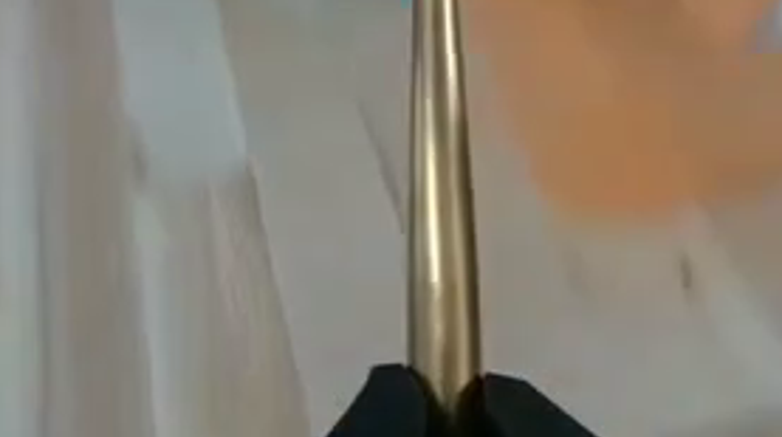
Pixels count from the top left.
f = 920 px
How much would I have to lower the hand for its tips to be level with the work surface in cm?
13.5
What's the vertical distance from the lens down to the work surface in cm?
23.4
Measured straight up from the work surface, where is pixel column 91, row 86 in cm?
0.0
